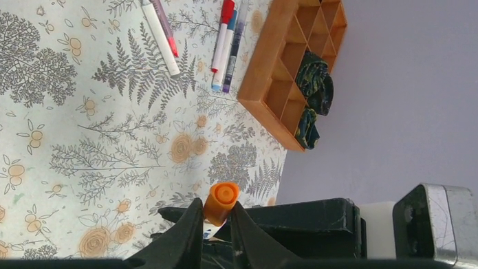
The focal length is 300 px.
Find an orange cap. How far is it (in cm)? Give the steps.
Position in the image: (224, 190)
Endpoints: (208, 197), (232, 207)
Span in the image = √((232 − 208)² + (207 − 197)²) = 26 px
Real span ≈ 1.1 cm
Distance from the camera = focal length × real span / span in the image = 300 × 1.1 / 26 = 12.7 cm
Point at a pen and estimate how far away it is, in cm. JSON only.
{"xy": [240, 23], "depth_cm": 47.1}
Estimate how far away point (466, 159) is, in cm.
59.9
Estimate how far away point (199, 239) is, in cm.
12.1
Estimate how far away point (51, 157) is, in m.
0.29
